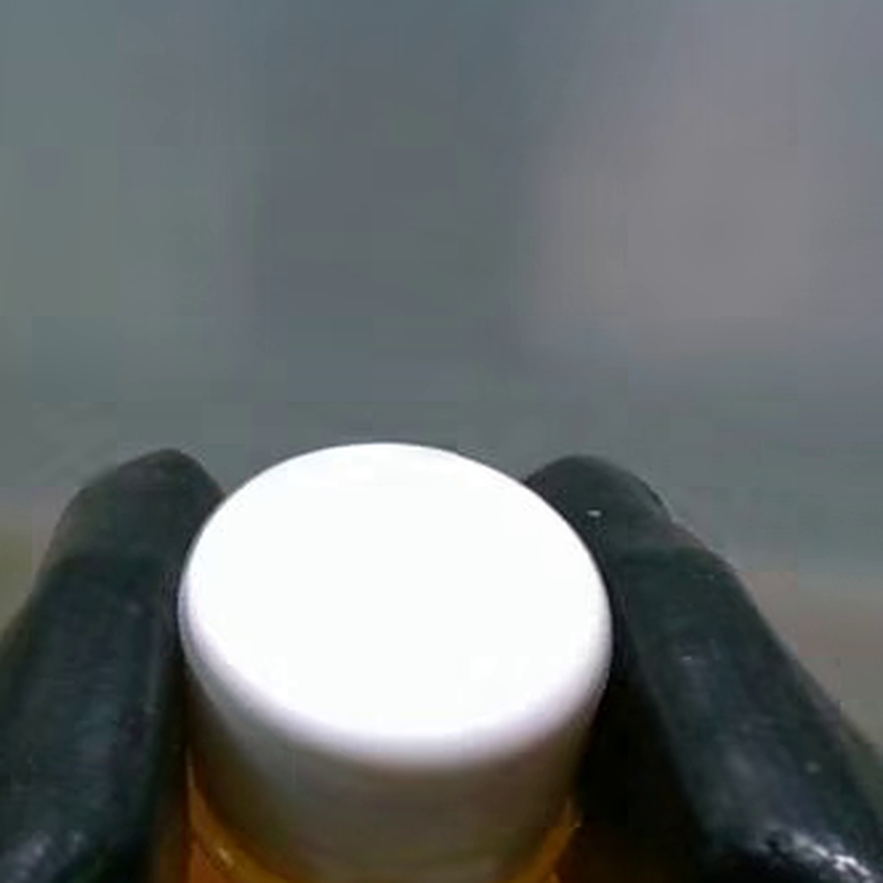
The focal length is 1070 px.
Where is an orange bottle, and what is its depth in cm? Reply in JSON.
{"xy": [397, 629], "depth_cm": 6.7}
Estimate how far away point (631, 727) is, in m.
0.065
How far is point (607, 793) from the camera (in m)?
0.068
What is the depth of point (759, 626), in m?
0.068
